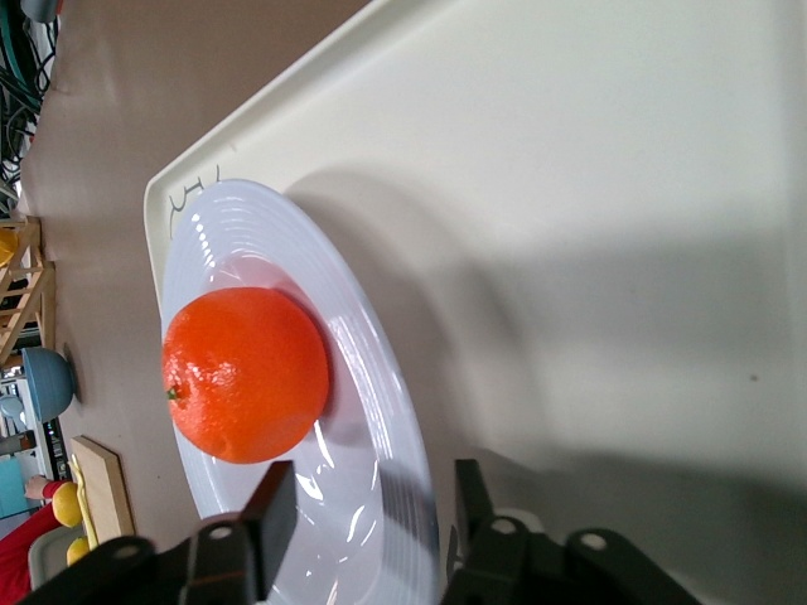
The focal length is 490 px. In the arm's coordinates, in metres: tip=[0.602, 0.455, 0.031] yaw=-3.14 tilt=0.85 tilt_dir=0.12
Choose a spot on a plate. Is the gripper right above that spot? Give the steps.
Plate: at (362, 547)
Spot straight below the gripper: (432, 453)
Error right in the image ≈ -0.036 m
Error up in the image ≈ -0.057 m
Image right, in the arm's axes = (cos(yaw), sin(yaw)) = (cos(-3.14), sin(-3.14)) = (-1.000, -0.002)
Image up, in the arm's axes = (-sin(yaw), cos(yaw)) = (0.002, -1.000)
Move = error right × image right + error up × image up = -0.036 × (-1.000, -0.002) + (-0.057) × (0.002, -1.000) = (0.036, 0.057) m
Goal = tip + move = (0.602, 0.455) + (0.036, 0.057) = (0.638, 0.512) m
Distance to move = √(0.036² + 0.057²) = 0.067 m
Lined up (within 0.02 m)? 0.067 ≥ 0.02, so no
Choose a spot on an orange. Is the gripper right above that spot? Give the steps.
Orange: at (245, 356)
Spot straight below the gripper: (432, 453)
Error right in the image ≈ -0.054 m
Error up in the image ≈ 0.036 m
Image right, in the arm's axes = (cos(yaw), sin(yaw)) = (cos(-3.14), sin(-3.14)) = (-1.000, -0.002)
Image up, in the arm's axes = (-sin(yaw), cos(yaw)) = (0.002, -1.000)
Move = error right × image right + error up × image up = -0.054 × (-1.000, -0.002) + 0.036 × (0.002, -1.000) = (0.054, -0.036) m
Goal = tip + move = (0.602, 0.455) + (0.054, -0.036) = (0.656, 0.419) m
Distance to move = √(0.054² + (-0.036)²) = 0.065 m
Lined up (within 0.02 m)? 0.065 ≥ 0.02, so no
